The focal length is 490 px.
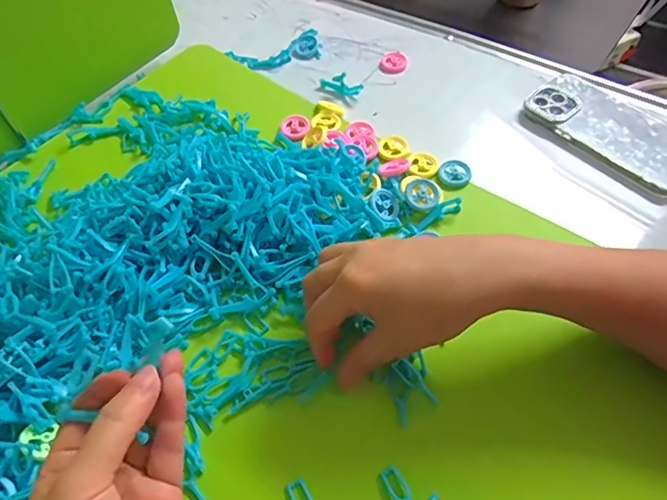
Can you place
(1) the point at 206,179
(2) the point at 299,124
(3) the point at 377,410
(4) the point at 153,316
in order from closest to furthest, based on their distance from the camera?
(3) the point at 377,410 → (4) the point at 153,316 → (1) the point at 206,179 → (2) the point at 299,124

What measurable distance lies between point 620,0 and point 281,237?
3.323ft

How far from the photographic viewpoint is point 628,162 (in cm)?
44.4

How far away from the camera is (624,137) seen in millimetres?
458

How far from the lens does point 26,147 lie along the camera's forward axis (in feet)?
1.545

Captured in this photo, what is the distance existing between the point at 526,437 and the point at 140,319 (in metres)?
0.280

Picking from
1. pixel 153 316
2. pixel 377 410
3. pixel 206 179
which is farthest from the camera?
pixel 206 179

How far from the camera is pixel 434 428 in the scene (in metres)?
0.326

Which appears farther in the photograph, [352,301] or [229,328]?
[229,328]

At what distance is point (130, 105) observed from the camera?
1.666ft

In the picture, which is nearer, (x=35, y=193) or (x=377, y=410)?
(x=377, y=410)

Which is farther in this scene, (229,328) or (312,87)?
(312,87)

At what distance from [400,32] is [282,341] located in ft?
1.381

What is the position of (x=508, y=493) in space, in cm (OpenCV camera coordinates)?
(11.1, 15.4, 31.0)

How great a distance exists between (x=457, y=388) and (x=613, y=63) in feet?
4.479

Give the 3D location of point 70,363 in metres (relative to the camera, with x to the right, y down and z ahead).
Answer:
(-0.186, 0.081, 0.347)

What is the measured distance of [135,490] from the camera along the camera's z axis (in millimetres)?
245

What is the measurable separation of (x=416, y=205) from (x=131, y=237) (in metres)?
0.233

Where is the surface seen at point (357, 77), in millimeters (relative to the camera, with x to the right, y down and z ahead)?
(27, -194, 551)

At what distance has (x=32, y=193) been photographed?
17.14 inches

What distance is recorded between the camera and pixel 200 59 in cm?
55.0

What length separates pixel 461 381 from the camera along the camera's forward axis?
0.333 m

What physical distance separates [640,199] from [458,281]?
0.909ft
